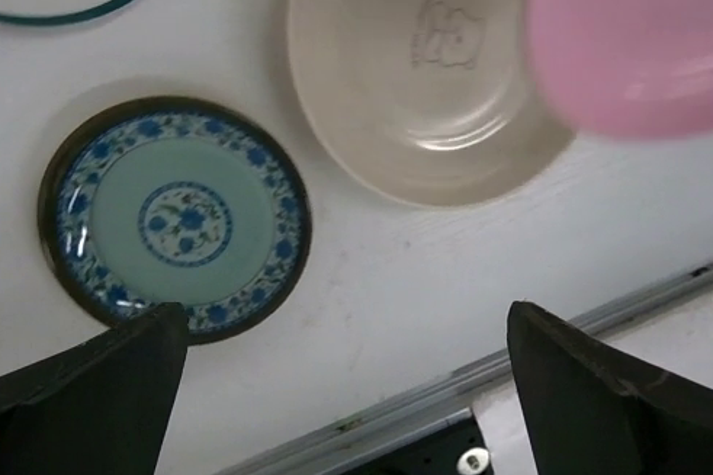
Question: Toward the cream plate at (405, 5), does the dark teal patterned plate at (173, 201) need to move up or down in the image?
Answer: up

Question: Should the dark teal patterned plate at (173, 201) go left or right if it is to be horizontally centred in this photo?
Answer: right

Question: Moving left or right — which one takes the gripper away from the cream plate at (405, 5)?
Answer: left

